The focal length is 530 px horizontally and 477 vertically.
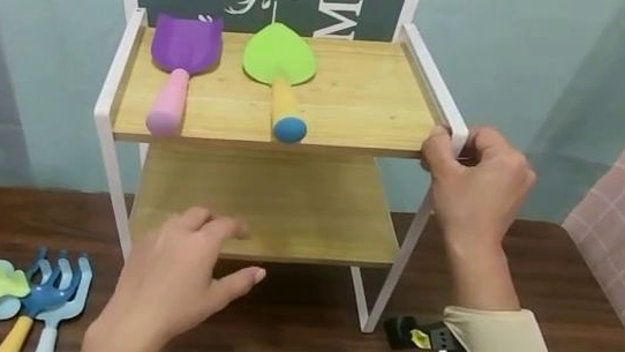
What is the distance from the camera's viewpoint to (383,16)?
623 mm

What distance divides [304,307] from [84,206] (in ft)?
1.21

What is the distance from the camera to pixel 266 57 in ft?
1.69

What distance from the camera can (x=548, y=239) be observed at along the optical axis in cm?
88.1

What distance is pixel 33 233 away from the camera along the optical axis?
0.72 m

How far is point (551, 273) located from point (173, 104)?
63.7 cm

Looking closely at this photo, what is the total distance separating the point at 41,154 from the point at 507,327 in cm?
63.8

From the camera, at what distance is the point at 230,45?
53.2cm

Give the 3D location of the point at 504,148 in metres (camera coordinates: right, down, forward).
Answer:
(0.138, -0.023, 0.420)

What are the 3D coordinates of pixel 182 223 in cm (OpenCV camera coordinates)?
(-9.4, 3.8, 37.5)

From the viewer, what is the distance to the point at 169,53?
502mm

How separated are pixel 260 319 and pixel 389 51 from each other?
0.39m

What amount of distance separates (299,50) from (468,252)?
0.865 feet

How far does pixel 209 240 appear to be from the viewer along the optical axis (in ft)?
1.20

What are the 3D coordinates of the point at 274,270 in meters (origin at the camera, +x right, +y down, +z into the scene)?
(-0.052, 0.138, 0.705)

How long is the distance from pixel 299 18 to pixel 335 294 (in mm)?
394

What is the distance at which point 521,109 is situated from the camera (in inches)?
29.76

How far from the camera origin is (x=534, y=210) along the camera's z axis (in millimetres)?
903
